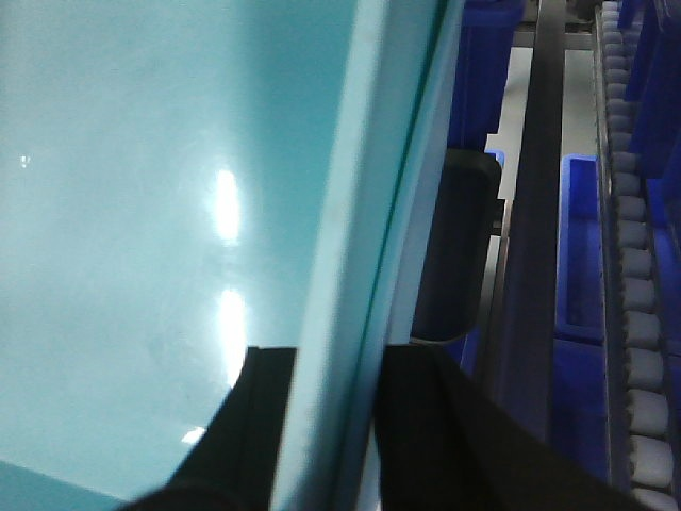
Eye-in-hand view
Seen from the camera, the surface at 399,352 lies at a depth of 10.4 cm.
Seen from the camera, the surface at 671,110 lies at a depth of 49.2 cm.
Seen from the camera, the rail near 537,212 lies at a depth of 43.9 cm.
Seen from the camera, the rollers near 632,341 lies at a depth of 41.1 cm.
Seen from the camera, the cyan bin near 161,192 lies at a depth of 19.6 cm.
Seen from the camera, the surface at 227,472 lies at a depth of 7.2 cm.
